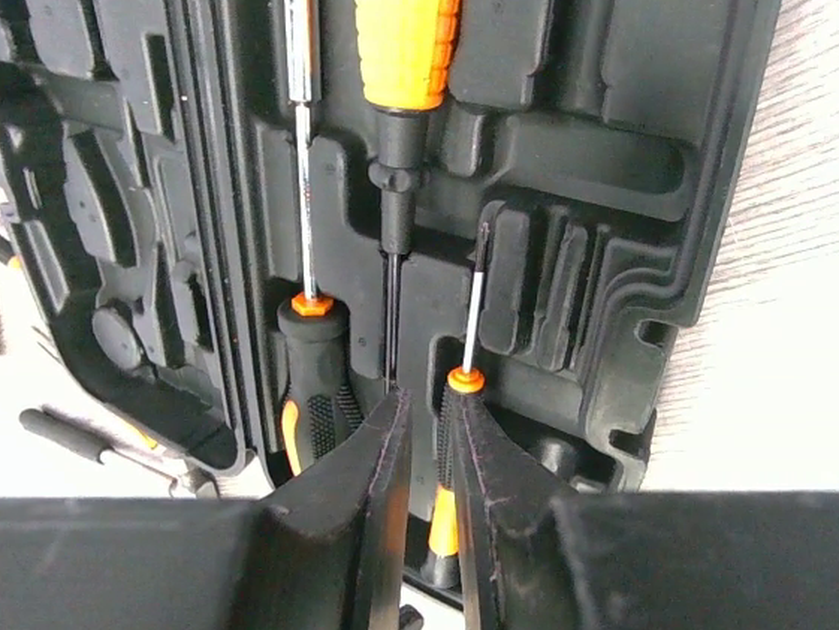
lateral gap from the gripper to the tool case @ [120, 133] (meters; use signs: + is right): -0.131
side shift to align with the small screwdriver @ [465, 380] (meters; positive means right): 0.010
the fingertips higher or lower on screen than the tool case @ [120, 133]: lower
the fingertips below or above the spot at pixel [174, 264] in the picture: below
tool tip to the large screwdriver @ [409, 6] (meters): 0.094
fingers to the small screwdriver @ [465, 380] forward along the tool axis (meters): 0.022
